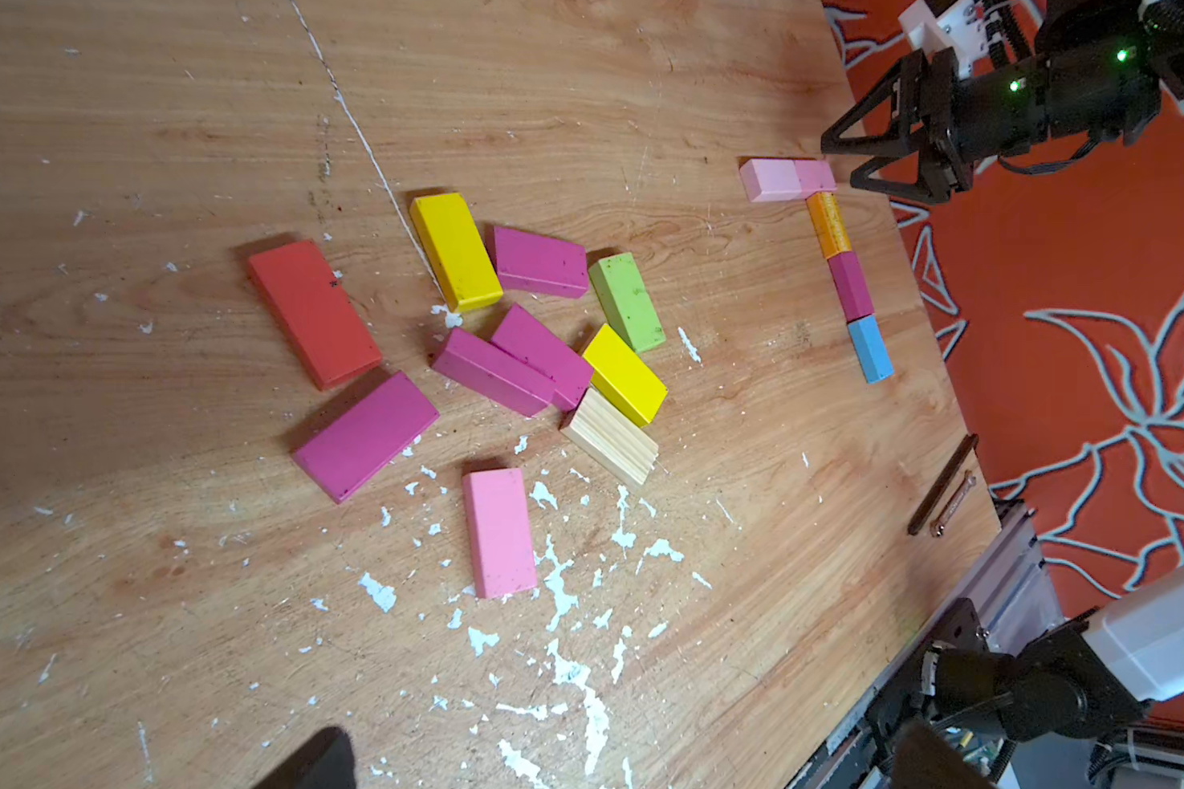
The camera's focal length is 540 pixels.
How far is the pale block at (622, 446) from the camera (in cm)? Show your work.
Real span ≈ 5.9 cm
Edges: (577, 408), (651, 470)
Span in the image = √((651 - 577)² + (470 - 408)²) = 97 px
Depth = focal length · real span / span in the image = 540 · 5.9 / 97 = 32.8 cm
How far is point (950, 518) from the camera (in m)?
0.557
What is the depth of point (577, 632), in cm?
30.4
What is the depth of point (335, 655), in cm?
23.8
